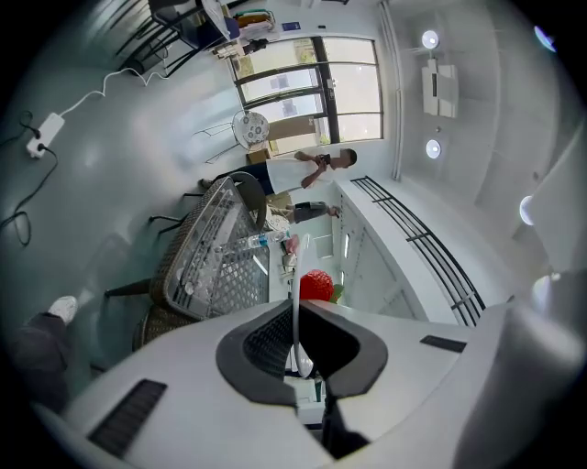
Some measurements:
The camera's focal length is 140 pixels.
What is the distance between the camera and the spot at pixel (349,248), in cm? 475.8 centimetres
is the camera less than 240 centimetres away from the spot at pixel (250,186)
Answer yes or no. yes
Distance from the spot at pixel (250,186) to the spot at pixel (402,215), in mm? 3413 millimetres
